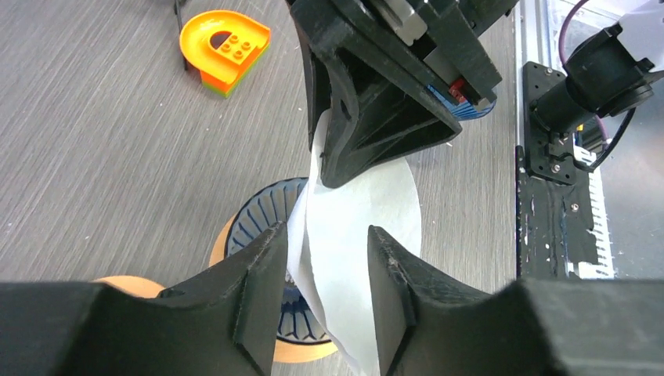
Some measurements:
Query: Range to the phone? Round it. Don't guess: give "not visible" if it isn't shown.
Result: not visible
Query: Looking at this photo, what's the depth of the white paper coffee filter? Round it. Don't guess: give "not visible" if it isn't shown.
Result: 0.19 metres
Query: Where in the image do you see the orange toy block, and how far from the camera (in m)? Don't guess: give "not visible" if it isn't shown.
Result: (225, 47), 0.38 metres
